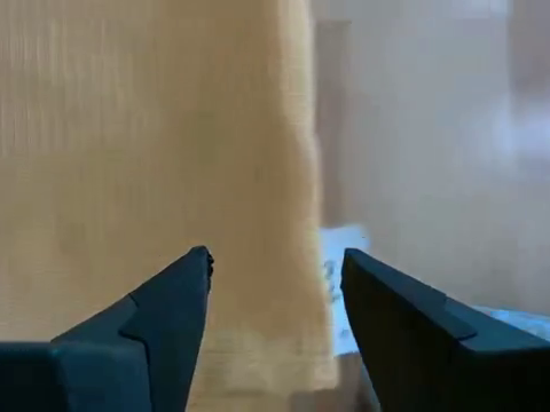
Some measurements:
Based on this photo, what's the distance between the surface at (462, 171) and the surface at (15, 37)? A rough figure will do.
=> ~0.19 metres
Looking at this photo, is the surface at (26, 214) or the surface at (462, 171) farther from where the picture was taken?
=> the surface at (462, 171)
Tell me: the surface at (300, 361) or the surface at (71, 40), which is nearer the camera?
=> the surface at (71, 40)
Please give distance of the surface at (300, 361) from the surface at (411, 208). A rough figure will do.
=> ~0.08 metres
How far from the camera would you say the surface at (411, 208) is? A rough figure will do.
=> ~0.16 metres
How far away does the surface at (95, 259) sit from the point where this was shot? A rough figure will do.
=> ~0.14 metres
